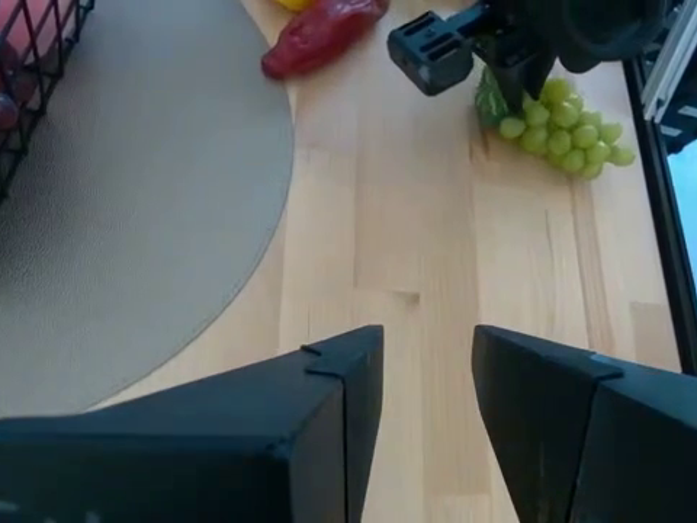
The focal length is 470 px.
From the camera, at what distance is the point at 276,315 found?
0.303 meters

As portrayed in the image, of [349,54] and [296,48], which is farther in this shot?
[349,54]

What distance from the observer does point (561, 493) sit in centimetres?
6.8

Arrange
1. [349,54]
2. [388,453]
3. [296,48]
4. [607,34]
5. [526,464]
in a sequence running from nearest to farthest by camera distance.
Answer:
[526,464] < [607,34] < [388,453] < [296,48] < [349,54]

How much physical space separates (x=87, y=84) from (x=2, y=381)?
0.618 ft

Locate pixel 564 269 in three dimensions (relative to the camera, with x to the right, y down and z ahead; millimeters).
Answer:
(180, 7, 378)

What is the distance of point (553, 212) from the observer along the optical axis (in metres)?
0.395

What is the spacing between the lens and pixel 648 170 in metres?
0.434

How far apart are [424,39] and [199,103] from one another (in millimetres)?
160

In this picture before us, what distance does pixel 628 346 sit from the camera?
14.52 inches

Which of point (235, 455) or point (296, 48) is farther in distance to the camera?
point (296, 48)

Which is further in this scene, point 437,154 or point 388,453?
point 437,154

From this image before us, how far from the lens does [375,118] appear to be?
1.231 ft

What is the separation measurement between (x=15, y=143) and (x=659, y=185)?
0.507m

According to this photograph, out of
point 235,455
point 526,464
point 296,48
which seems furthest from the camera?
point 296,48

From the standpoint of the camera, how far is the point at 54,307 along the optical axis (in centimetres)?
27.2

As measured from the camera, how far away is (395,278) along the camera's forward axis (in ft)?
1.095

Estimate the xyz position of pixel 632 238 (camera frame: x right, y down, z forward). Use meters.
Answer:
(0.261, -0.021, 0.410)

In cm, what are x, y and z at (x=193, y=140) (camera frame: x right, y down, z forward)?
(-10.3, -8.2, 32.7)

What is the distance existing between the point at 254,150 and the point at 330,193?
2.38 inches

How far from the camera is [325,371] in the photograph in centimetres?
6.6

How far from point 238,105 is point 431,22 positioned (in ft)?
0.477

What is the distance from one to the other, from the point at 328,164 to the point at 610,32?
7.72 inches
